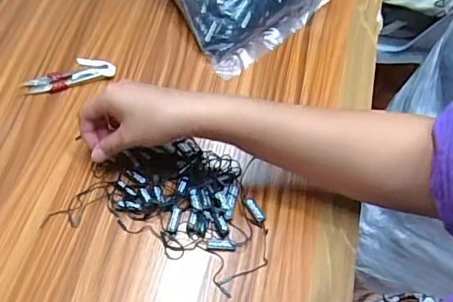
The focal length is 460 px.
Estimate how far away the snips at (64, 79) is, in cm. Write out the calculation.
Edges: (22, 87), (113, 64)
Actual span: about 11.1 cm
Span in pixels = sqrt((113 - 22)^2 + (87 - 64)^2) = 94 px
Depth = focal length * actual span / span in pixels = 460 * 11.1 / 94 = 54.3 cm
